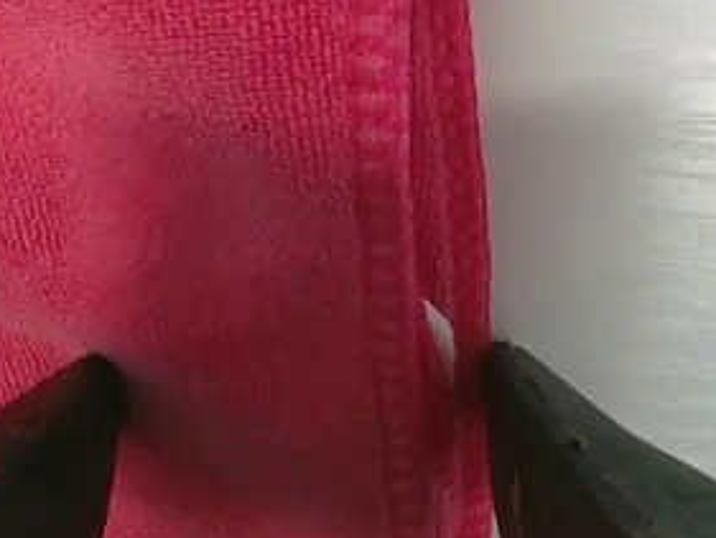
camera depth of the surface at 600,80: 0.131 metres
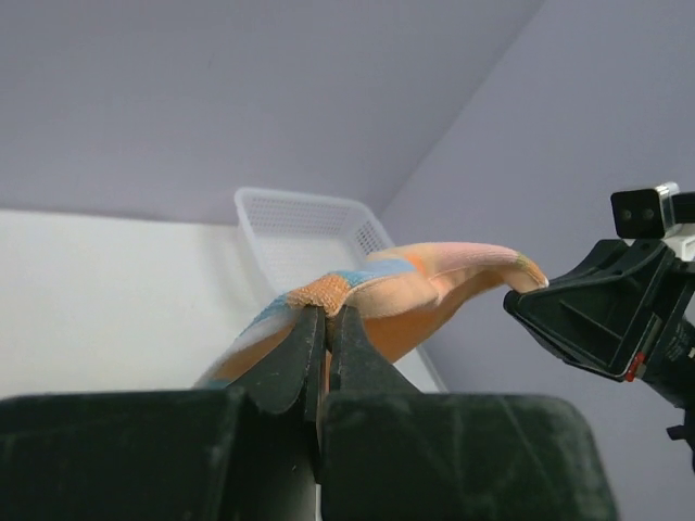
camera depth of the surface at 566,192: 0.752 metres
